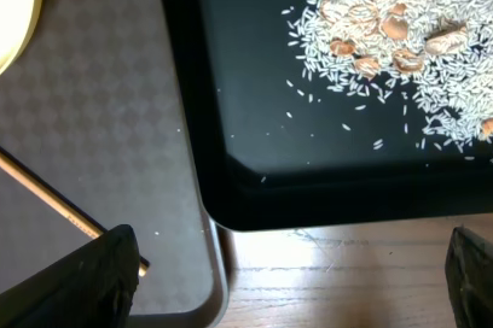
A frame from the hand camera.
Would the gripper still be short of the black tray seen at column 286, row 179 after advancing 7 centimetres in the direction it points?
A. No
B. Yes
B

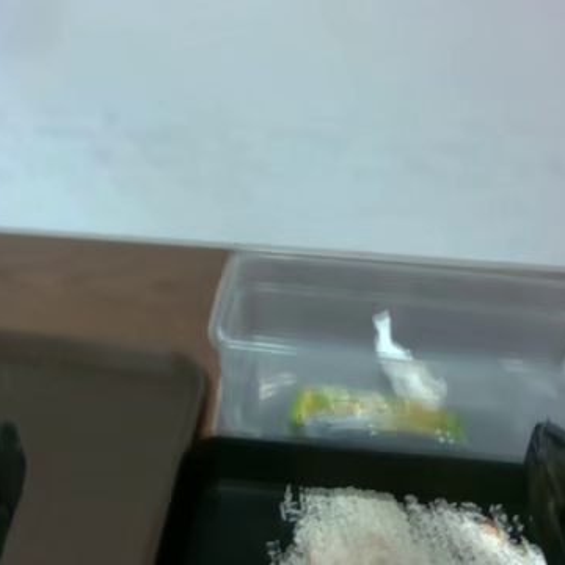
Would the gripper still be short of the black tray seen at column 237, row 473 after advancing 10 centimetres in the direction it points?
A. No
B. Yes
B

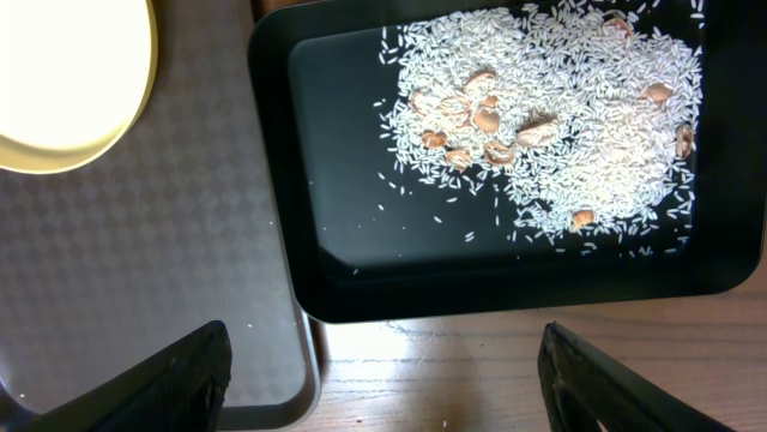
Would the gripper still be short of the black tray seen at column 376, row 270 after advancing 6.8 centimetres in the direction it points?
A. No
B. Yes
B

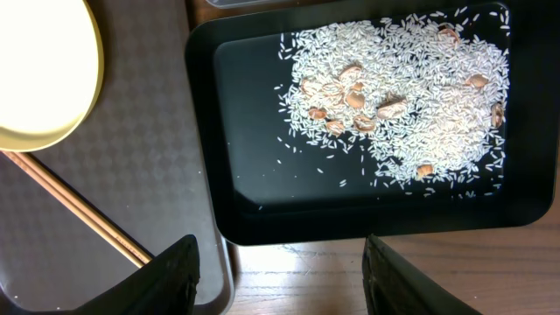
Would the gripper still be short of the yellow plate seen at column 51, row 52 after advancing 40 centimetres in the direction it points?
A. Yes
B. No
B

